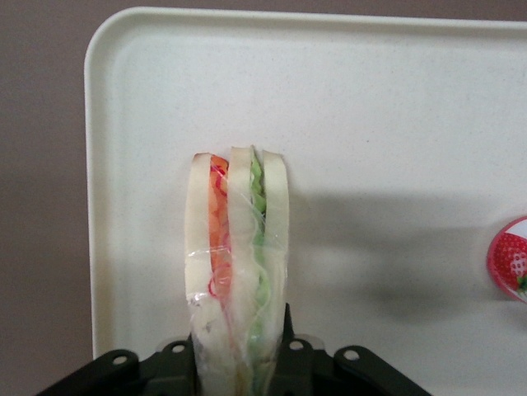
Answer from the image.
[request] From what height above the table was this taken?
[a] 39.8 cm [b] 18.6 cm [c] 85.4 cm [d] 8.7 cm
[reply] b
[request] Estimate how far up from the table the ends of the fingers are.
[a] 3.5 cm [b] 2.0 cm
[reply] a
